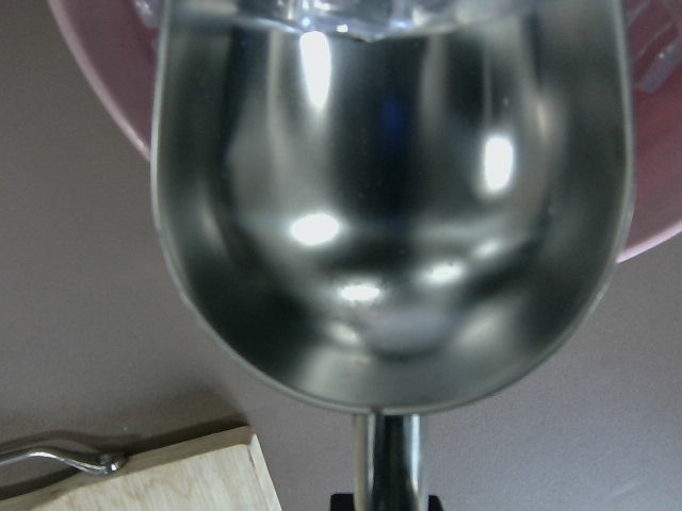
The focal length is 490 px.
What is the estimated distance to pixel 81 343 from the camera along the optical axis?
0.22 meters

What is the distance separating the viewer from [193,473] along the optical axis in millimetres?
219

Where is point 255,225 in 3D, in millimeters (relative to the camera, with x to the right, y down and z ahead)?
(-19, -6, 109)

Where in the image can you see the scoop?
(383, 212)

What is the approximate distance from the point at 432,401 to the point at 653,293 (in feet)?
0.61

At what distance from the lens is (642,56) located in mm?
154

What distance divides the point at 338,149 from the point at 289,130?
12 millimetres

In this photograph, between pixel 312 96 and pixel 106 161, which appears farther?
pixel 106 161

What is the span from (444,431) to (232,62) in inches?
7.84

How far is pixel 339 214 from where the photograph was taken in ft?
0.37

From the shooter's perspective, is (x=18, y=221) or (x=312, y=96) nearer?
(x=312, y=96)

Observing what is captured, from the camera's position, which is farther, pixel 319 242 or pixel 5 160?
pixel 5 160

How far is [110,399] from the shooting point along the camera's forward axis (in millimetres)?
228

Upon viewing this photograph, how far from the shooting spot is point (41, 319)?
21.9 centimetres

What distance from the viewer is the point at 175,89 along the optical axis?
0.344 feet

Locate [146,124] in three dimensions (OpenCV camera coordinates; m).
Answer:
(-0.052, -0.035, 0.132)

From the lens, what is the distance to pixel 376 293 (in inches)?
4.31

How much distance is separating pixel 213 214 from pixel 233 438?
152mm
